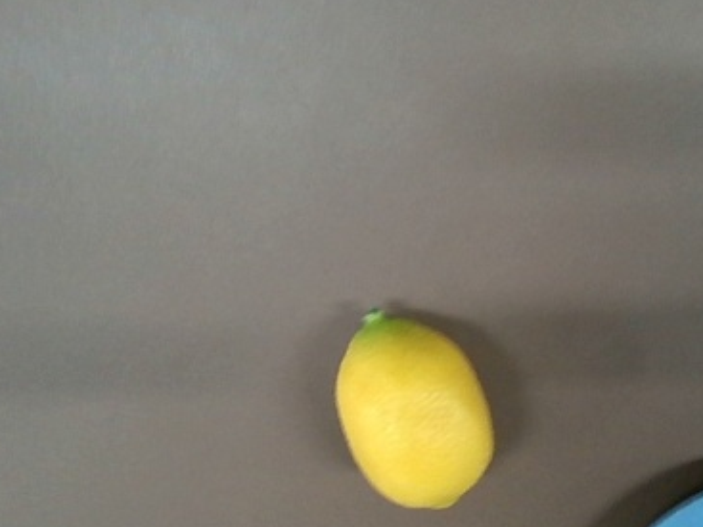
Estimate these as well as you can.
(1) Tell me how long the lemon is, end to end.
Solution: 93 millimeters.
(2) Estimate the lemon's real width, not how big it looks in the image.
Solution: 62 millimeters.
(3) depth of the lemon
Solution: 308 millimeters.
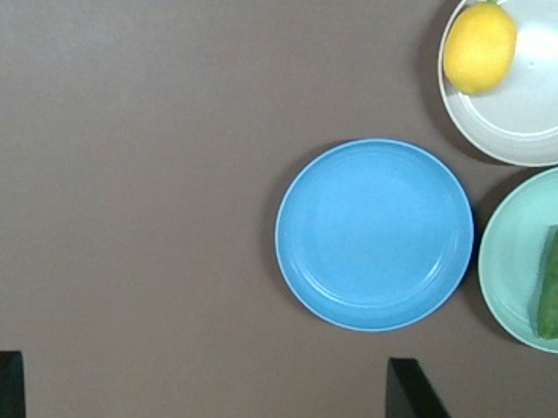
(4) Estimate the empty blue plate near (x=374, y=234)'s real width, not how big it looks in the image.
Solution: 198 millimeters.
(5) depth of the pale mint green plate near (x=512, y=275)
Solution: 634 millimeters.
